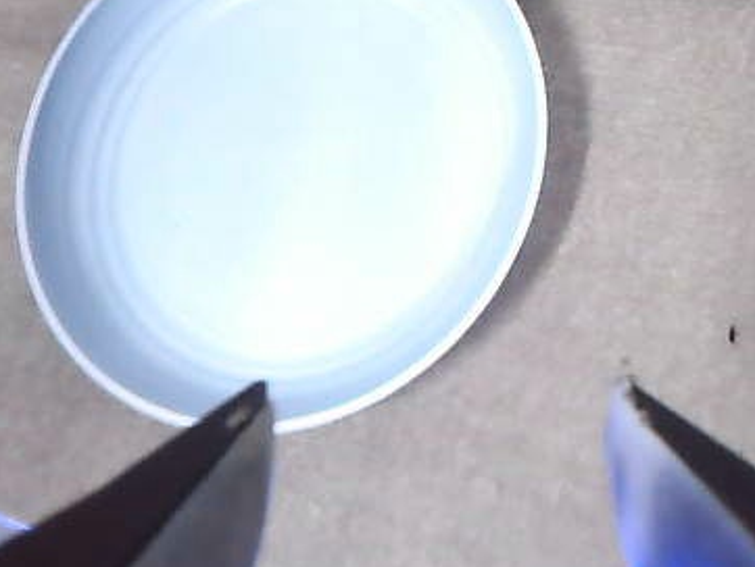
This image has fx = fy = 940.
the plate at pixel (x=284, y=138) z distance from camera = 355mm.
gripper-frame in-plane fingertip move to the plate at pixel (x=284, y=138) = Left: 59mm and down: 26mm.
